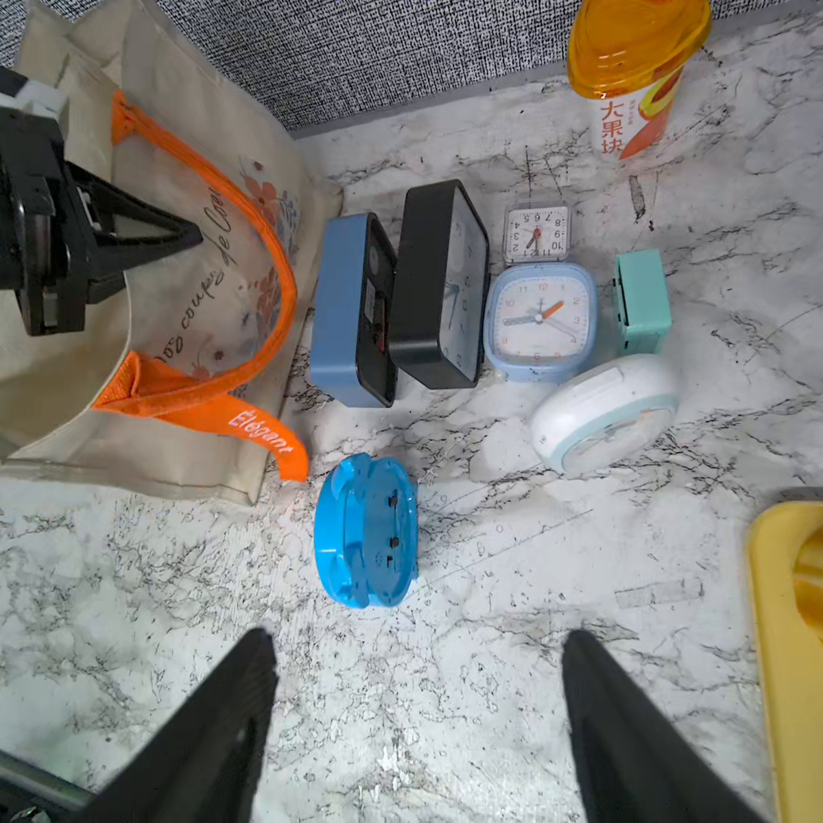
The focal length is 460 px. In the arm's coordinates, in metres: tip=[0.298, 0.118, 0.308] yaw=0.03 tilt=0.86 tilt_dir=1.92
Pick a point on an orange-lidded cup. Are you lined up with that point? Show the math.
Orange-lidded cup: at (627, 107)
Going straight down, the gripper lands at: (552, 597)
Gap right in the picture: about 0.096 m
Gap up in the picture: about 0.346 m
Picture right, in the arm's axes = (cos(yaw), sin(yaw)) = (cos(0.03), sin(0.03)) = (1.000, 0.030)
Picture up, in the arm's axes = (-sin(yaw), cos(yaw)) = (-0.030, 1.000)
Move = gap right * picture right + gap up * picture up = 0.096 * (1.000, 0.030) + 0.346 * (-0.030, 1.000) = (0.086, 0.349) m
Goal = tip + move = (0.298, 0.118) + (0.086, 0.349) = (0.384, 0.467) m
Distance to move = sqrt(0.086^2 + 0.349^2) = 0.359 m
Lined up (within 0.02 m)? 0.359 >= 0.02, so no
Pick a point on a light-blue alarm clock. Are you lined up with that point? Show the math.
Light-blue alarm clock: at (540, 321)
Going straight down, the gripper lands at: (552, 597)
Gap right in the picture: about 0.011 m (as if seen from straight overhead; perspective puts the point's pixel left of the landing spot)
Gap up in the picture: about 0.205 m
Picture right, in the arm's axes = (cos(yaw), sin(yaw)) = (cos(0.03), sin(0.03)) = (1.000, 0.030)
Picture up, in the arm's axes = (-sin(yaw), cos(yaw)) = (-0.030, 1.000)
Move = gap right * picture right + gap up * picture up = 0.011 * (1.000, 0.030) + 0.205 * (-0.030, 1.000) = (0.005, 0.205) m
Goal = tip + move = (0.298, 0.118) + (0.005, 0.205) = (0.303, 0.323) m
Distance to move = sqrt(0.005^2 + 0.205^2) = 0.205 m
Lined up (within 0.02 m)? 0.205 >= 0.02, so no
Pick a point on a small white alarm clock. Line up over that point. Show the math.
Small white alarm clock: at (538, 234)
Going straight down, the gripper lands at: (552, 597)
Gap right in the picture: about 0.016 m (as if seen from straight overhead; perspective puts the point's pixel left of the landing spot)
Gap up in the picture: about 0.289 m
Picture right, in the arm's axes = (cos(yaw), sin(yaw)) = (cos(0.03), sin(0.03)) = (1.000, 0.030)
Picture up, in the arm's axes = (-sin(yaw), cos(yaw)) = (-0.030, 1.000)
Move = gap right * picture right + gap up * picture up = 0.016 * (1.000, 0.030) + 0.289 * (-0.030, 1.000) = (0.007, 0.289) m
Goal = tip + move = (0.298, 0.118) + (0.007, 0.289) = (0.305, 0.407) m
Distance to move = sqrt(0.007^2 + 0.289^2) = 0.289 m
Lined up already (within 0.02 m)? 0.289 >= 0.02, so no
